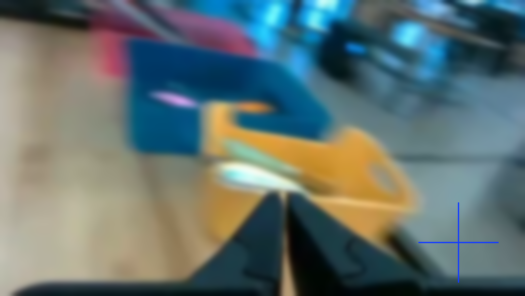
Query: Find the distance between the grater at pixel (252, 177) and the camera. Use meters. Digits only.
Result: 0.27
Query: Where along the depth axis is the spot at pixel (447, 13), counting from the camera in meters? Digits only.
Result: 3.32
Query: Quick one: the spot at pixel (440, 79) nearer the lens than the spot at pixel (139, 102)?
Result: No
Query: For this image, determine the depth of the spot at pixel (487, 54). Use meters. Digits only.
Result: 3.73
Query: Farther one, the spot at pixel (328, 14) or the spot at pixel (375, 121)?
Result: spot at pixel (328, 14)
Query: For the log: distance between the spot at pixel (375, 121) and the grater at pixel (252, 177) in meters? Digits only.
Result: 2.85
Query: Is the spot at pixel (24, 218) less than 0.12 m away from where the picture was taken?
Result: No
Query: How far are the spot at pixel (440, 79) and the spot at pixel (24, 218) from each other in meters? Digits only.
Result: 3.67
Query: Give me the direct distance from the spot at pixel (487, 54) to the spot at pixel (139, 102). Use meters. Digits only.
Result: 4.32
